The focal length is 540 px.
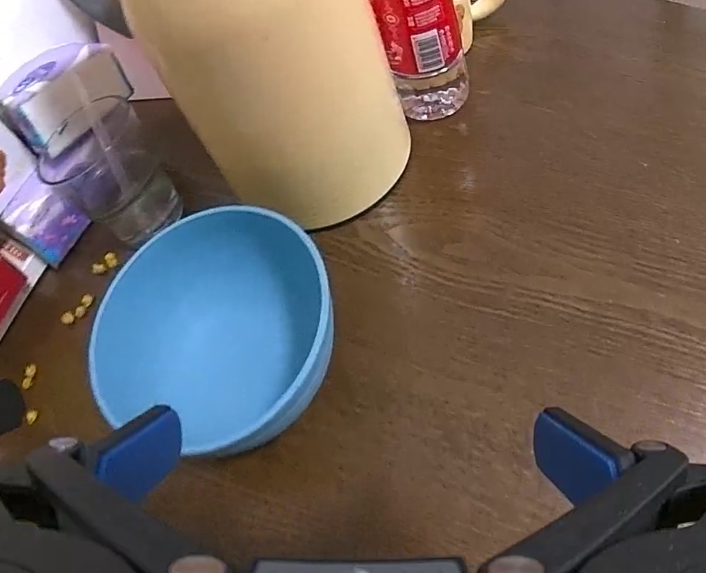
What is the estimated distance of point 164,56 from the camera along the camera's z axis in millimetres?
268

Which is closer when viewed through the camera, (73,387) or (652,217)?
(652,217)

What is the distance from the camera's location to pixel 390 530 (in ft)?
0.89

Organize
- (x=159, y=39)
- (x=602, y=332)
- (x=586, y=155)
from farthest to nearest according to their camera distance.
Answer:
(x=586, y=155) > (x=602, y=332) > (x=159, y=39)

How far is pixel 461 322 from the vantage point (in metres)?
0.32

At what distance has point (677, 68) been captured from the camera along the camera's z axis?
0.37 metres

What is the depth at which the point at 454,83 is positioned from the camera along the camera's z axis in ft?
1.24

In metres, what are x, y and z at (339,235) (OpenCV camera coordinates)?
(-0.010, -0.035, 0.375)

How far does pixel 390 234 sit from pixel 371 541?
7.77 inches

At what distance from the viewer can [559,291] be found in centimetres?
31.0

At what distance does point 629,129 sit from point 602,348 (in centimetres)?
17.8

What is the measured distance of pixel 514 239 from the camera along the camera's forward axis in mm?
336

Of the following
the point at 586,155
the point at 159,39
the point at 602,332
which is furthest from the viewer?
the point at 586,155

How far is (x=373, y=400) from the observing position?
31.0 cm

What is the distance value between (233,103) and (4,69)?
1.127 feet

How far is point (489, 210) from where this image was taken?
352 millimetres

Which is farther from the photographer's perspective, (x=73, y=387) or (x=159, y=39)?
(x=73, y=387)

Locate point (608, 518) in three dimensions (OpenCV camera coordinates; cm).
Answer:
(3.6, 3.3, 6.5)

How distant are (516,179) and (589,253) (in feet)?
0.25

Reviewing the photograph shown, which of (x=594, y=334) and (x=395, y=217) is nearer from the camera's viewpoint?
(x=594, y=334)

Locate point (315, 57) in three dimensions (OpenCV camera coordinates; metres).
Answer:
(-0.020, -0.124, 0.274)

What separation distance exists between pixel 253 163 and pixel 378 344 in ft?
0.45

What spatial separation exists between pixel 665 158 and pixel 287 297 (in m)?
0.28
